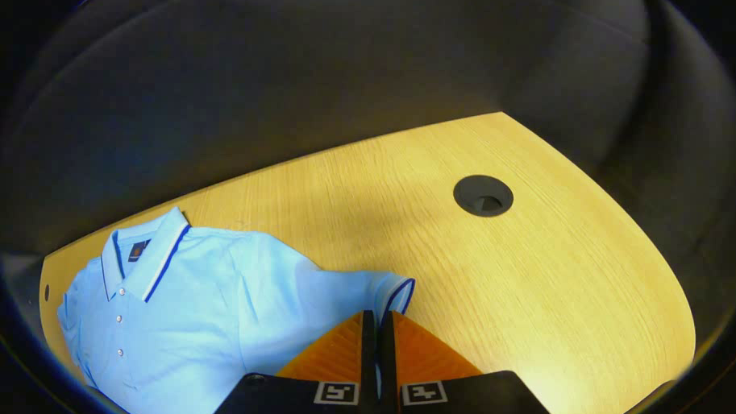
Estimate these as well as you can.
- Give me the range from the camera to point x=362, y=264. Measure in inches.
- 7.4 inches
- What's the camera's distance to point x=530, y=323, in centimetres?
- 13.2 centimetres
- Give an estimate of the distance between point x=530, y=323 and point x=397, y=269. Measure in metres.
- 0.109 metres
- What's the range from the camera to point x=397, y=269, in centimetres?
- 18.2 centimetres
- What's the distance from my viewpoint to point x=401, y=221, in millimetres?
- 211 millimetres
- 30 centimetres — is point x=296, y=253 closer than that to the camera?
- yes
